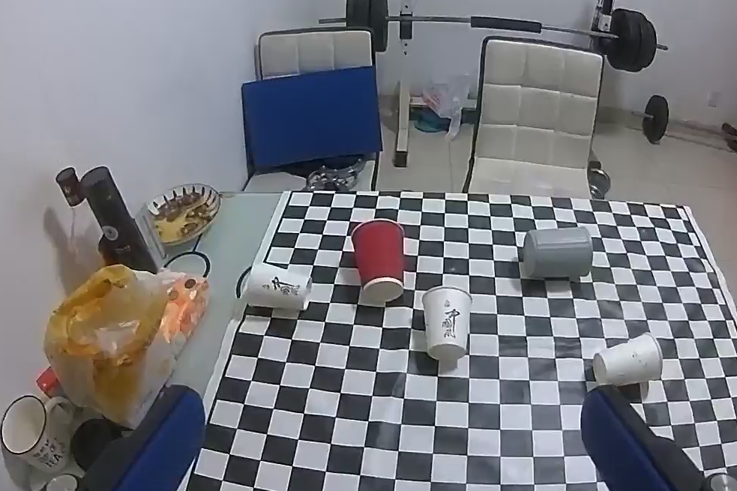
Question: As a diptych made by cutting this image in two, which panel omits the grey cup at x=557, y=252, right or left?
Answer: left

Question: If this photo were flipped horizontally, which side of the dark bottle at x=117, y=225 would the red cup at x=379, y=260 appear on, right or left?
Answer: left

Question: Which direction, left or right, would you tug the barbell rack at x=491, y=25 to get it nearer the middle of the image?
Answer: left

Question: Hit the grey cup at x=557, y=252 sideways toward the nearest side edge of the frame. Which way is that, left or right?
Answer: right

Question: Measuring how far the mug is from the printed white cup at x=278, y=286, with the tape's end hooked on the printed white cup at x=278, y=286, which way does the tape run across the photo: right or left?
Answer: left

